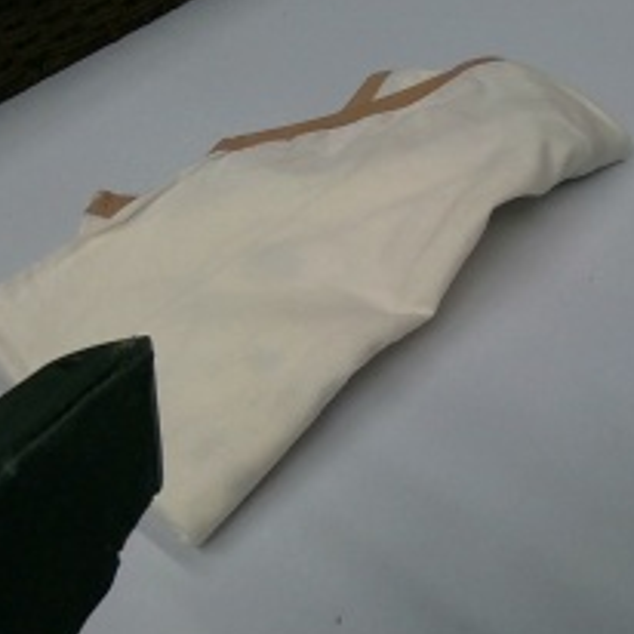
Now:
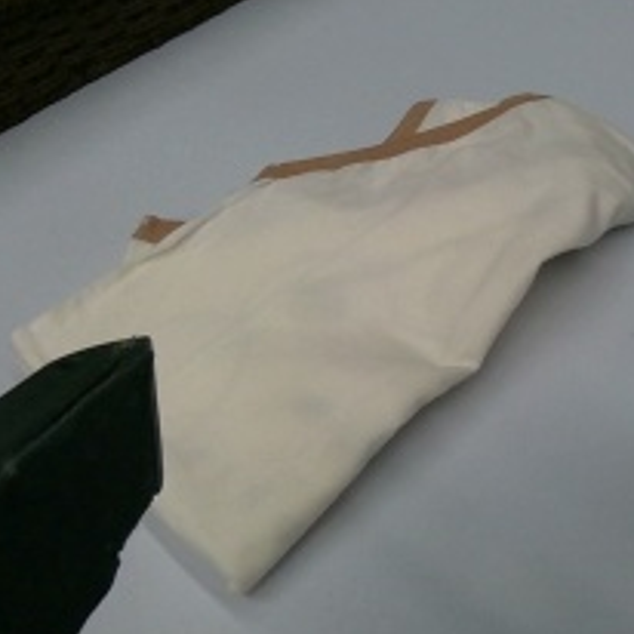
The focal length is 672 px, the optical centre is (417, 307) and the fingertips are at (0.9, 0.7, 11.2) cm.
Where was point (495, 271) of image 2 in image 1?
[448, 222]
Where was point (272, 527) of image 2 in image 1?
[225, 478]
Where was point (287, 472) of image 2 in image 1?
[240, 423]
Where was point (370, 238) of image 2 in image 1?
[325, 200]
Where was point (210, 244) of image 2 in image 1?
[165, 215]
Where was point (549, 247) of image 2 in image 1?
[501, 194]
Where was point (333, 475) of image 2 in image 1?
[287, 424]
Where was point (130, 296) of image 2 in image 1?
[84, 268]
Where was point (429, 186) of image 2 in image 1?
[383, 148]
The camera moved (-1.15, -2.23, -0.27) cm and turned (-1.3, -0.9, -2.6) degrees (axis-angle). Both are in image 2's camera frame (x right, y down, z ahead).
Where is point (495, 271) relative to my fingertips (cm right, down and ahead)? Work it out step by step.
Match in image 1: (448, 222)
Lens distortion: small
With the camera's turn undone = (448, 222) rotated by (1.3, 0.9, 2.6) degrees = (463, 208)
Shift in y = 208 - 271 = -63 px
Pixels from centre = 208 - 307 = -99 px
Depth = (focal length × move down - pixels from centre × move ahead) / shift = (672 × (-2.23) - (-99) × (-0.27)) / (-63) = (-1498.56 - 26.73) / (-63) = -1525.29 / (-63) = 24.2 cm
Right of the camera = (x - centre x) × depth / focal length = (495 - 417) × 24.2 / 672 = 2.8 cm
Down from the camera = (y - centre y) × depth / focal length = (271 - 307) × 24.2 / 672 = -1.3 cm
From the fingertips = (right, down, depth) - fingertips = (2.8, -1.3, 24.2) - (0.9, 0.7, 11.2) = (1.9, -2.0, 13.0) cm
If I closed now, would that point be between the fingertips? no
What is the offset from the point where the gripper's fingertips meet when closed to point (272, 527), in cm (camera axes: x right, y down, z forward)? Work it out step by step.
Match in image 1: (225, 478)
Lens distortion: small
With the camera's turn undone = (225, 478) rotated by (1.3, 0.9, 2.6) degrees = (230, 453)
Shift in y = 453 - 527 = -74 px
Pixels from centre = 453 - 307 = 146 px
Depth = (focal length × move down - pixels from centre × move ahead) / shift = (672 × (-2.23) - 146 × (-0.27)) / (-74) = (-1498.56 - (-39.42)) / (-74) = -1459.14 / (-74) = 19.7 cm
Right of the camera = (x - centre x) × depth / focal length = (272 - 417) × 19.7 / 672 = -4.3 cm
Down from the camera = (y - centre y) × depth / focal length = (527 - 307) × 19.7 / 672 = 6.4 cm
From the fingertips = (right, down, depth) - fingertips = (-4.3, 6.4, 19.7) - (0.9, 0.7, 11.2) = (-5.2, 5.7, 8.5) cm
If I closed now, would that point be between the fingertips? no
